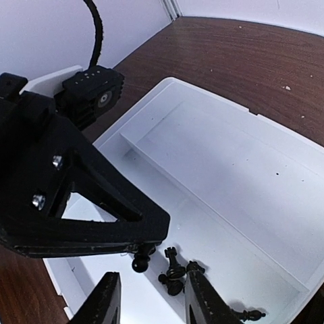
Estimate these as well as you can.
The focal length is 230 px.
How much more distant from the viewpoint is point 170,184 than point 47,82? (Unit: cm) Answer in JSON.
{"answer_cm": 12.4}
How far do you reckon point 252,269 is from the raised divider seen at 200,197? (Unit: cm) Answer in JSON.
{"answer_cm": 8.9}
distance from camera to point 314,155? (Unit: cm) Answer in JSON.
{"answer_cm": 17.7}
Looking from the camera, how much further away is the raised divider seen at 200,197 than point 252,269? (Unit: cm) Answer in JSON.
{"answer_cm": 5.7}
Can you tell if point 143,165 is more than 20 cm away from the camera? Answer in JSON.
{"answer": true}
is point 247,38 nearer to camera compared to point 82,287
Answer in JSON.
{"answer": false}
Distance from point 47,82 to point 143,165? (Unit: cm) Answer in JSON.
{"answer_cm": 17.1}
